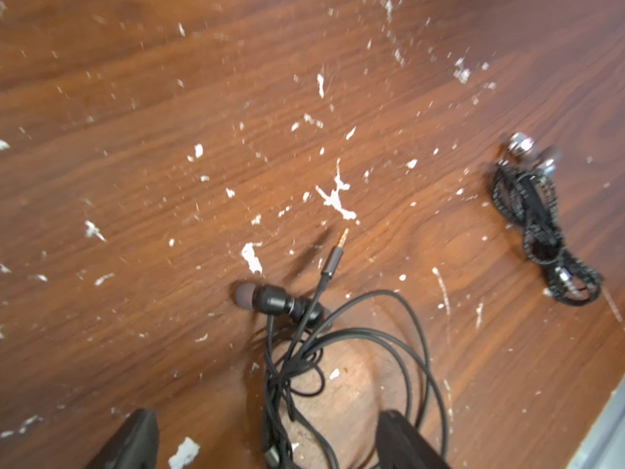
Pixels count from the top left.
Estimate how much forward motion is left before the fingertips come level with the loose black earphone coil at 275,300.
approx. 0.043 m
